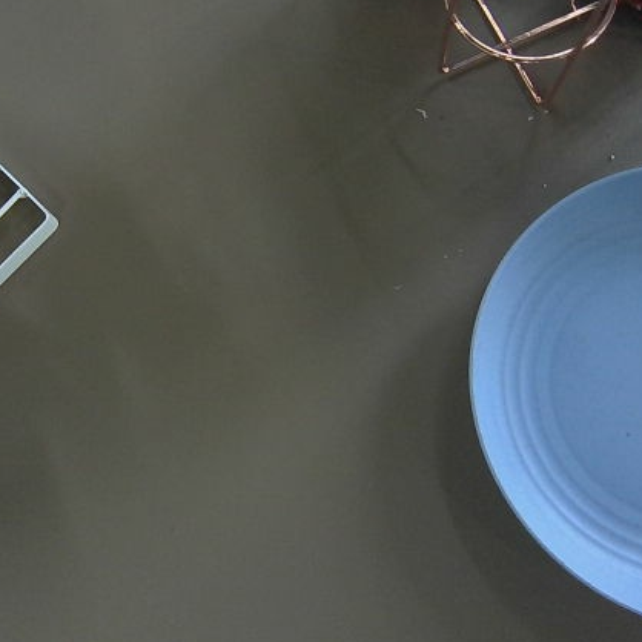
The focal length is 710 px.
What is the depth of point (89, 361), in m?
0.41
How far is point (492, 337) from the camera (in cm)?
36.5
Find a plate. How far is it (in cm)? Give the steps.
Location: (616, 370)
Edge pixels: (615, 175), (615, 601)
Apparent size = 601 - 175 = 426 px
True size: about 20.8 cm
Depth = focal length * true size / apparent size = 710 * 20.8 / 426 = 34.7 cm
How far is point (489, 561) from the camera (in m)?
0.36
